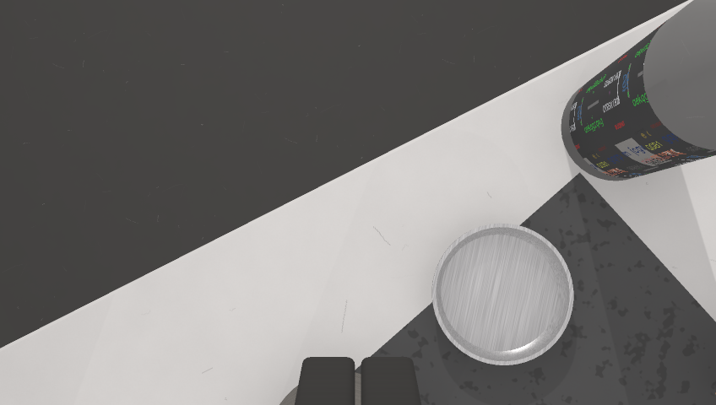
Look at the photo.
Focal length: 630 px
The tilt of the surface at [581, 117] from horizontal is 90°.
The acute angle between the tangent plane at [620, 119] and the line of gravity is 0°.
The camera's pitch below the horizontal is 85°.
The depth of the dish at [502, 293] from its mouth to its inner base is 10 millimetres.
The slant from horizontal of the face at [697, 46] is 64°.
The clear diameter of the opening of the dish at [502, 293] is 73 millimetres.
